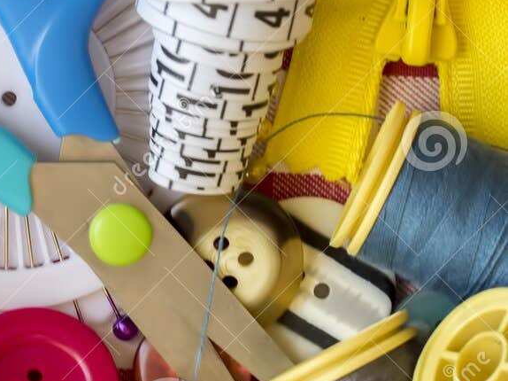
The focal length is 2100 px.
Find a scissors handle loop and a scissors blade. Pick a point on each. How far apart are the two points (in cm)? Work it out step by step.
Scissors handle loop: at (23, 2), depth ≈ 32.3 cm
Scissors blade: at (155, 275), depth ≈ 32.4 cm
Offset across the image ≈ 4.7 cm
Depth offset = 32.4 - 32.3 = 0.1 cm
Straight-line distance = √(offset across the image² + depth offset²) = √(4.7² + 0.1²) = 4.7 cm
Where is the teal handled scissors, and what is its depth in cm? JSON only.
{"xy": [64, 105], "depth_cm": 32.2}
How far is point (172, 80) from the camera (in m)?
0.32
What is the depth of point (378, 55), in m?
0.33
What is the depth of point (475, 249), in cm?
31.5
